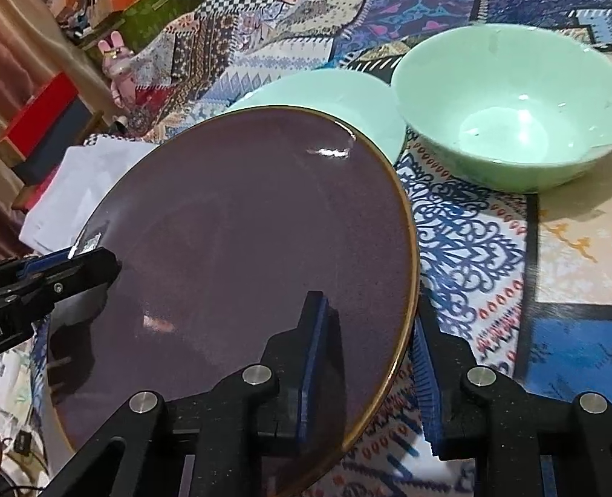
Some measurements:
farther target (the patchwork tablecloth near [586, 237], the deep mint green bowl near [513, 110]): the deep mint green bowl
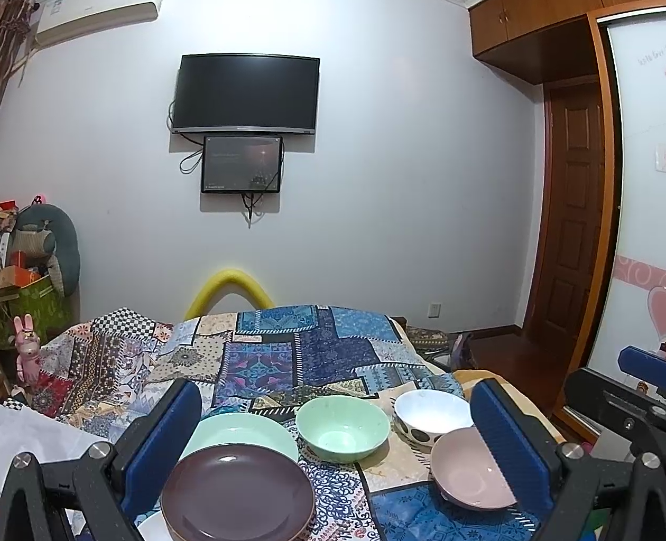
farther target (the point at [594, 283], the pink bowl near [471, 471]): the point at [594, 283]
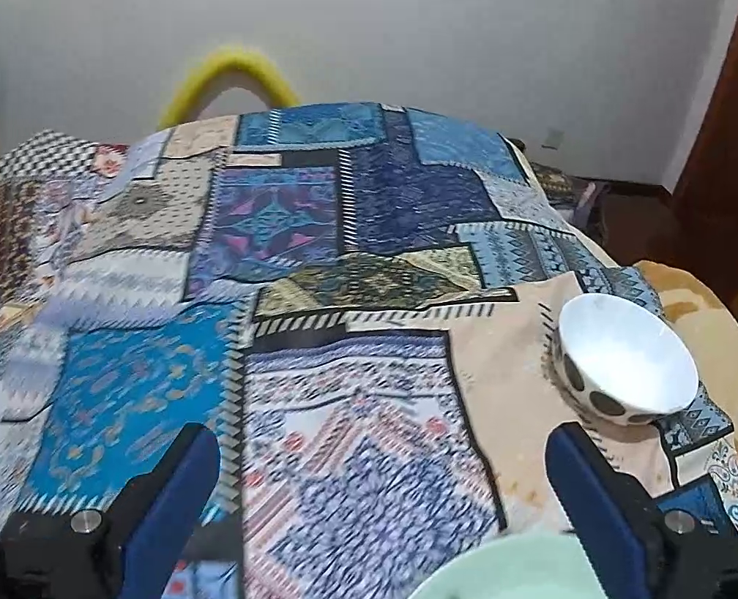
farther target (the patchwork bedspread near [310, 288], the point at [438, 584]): the patchwork bedspread near [310, 288]
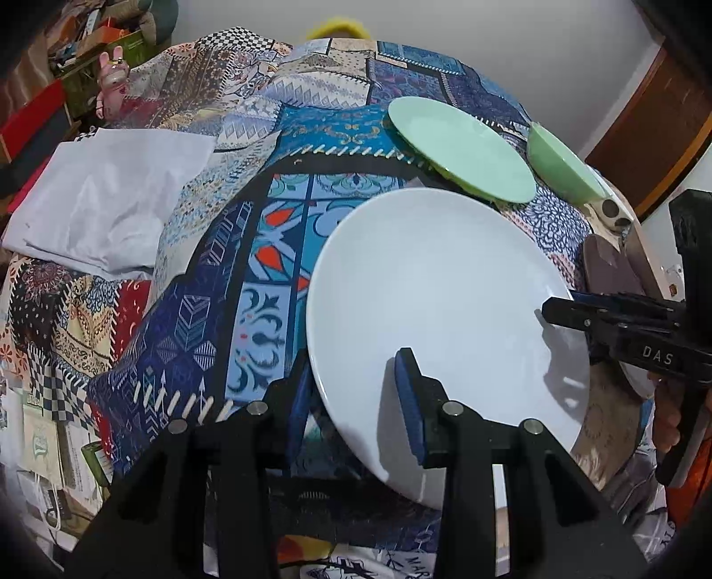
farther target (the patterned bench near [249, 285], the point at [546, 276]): the point at [546, 276]
